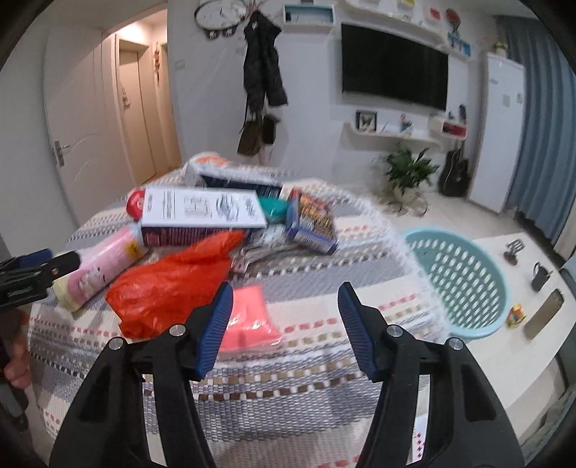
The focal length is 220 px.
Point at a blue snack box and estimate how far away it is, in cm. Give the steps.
Pixel: (311, 223)
Edge pixels: (287, 212), (336, 233)
Apparent span = sqrt((336 - 287)**2 + (233 - 212)**2) = 53 px
True span ~ 6.2 cm
Depth = focal length * true span / apparent span = 220 * 6.2 / 53 = 25.7 cm
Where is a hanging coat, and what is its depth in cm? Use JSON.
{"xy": [261, 61], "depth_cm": 96.6}
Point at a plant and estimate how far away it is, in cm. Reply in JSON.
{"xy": [406, 172], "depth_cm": 152.4}
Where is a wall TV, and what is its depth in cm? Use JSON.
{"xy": [395, 75], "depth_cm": 129.2}
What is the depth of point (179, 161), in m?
2.968
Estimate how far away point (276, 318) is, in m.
0.187
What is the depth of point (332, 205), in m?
0.332
